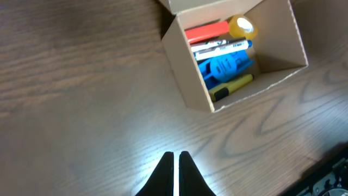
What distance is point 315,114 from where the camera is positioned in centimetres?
42.7

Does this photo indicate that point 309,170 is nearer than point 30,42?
No

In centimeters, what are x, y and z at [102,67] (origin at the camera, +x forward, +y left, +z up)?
(29.2, 12.2, 5.2)

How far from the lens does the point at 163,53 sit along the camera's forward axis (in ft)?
1.054

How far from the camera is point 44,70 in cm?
26.8

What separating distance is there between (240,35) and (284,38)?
0.074m

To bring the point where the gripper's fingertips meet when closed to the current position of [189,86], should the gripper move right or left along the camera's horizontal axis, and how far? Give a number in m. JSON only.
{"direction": "right", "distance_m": 0.023}

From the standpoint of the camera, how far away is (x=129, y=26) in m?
0.304

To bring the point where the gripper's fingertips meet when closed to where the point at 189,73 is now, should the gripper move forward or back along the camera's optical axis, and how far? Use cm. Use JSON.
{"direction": "forward", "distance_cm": 15.5}

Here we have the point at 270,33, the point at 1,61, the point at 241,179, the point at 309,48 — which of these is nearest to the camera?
the point at 1,61

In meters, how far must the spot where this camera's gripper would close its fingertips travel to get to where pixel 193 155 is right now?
0.257

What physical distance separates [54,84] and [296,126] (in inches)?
19.61

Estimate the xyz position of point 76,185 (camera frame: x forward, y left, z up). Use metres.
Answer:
(0.282, 0.161, -0.139)

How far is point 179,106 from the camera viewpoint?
0.329m

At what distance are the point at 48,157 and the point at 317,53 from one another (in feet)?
1.968

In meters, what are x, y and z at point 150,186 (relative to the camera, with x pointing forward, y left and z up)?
(0.059, 0.008, -0.030)

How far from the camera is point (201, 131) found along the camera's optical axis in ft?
1.124

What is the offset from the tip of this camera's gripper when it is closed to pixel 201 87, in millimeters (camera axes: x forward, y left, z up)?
(137, -35, 48)

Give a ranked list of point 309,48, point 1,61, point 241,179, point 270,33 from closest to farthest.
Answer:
1. point 1,61
2. point 270,33
3. point 241,179
4. point 309,48

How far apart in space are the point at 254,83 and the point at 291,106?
6.11 inches

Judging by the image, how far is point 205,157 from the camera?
34.5 cm

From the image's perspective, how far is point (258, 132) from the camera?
1.248 ft

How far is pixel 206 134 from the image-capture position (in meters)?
0.345

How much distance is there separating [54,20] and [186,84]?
0.229 metres

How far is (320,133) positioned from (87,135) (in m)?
0.526

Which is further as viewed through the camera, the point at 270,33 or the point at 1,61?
the point at 270,33

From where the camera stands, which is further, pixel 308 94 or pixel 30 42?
pixel 308 94
